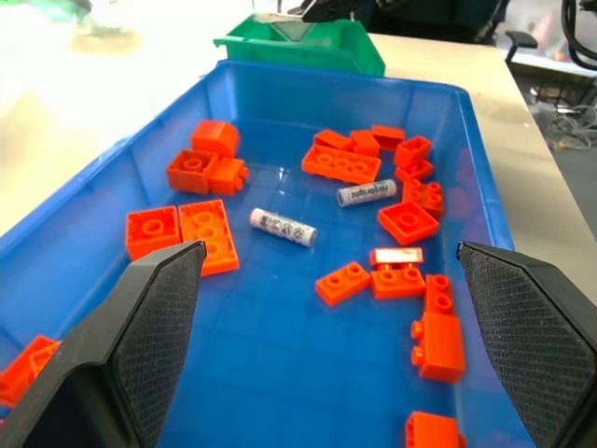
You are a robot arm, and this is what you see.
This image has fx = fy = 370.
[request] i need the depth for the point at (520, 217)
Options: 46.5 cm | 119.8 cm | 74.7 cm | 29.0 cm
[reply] 29.0 cm
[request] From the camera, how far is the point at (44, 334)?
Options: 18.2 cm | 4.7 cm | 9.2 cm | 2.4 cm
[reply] 18.2 cm
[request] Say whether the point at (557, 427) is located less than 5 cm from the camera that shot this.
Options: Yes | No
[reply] No
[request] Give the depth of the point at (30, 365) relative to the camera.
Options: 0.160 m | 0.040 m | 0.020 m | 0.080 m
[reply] 0.160 m
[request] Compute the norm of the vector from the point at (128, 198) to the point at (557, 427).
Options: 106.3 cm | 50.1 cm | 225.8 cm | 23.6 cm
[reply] 23.6 cm
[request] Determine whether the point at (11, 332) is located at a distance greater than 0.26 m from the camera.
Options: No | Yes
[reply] No
